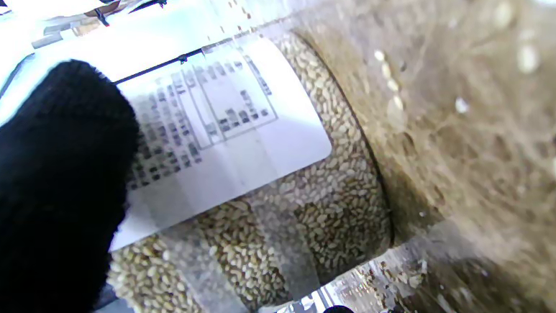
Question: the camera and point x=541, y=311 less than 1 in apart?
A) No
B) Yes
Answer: A

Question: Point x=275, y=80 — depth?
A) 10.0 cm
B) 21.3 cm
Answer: A

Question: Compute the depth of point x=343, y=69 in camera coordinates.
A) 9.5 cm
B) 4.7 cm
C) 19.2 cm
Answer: A

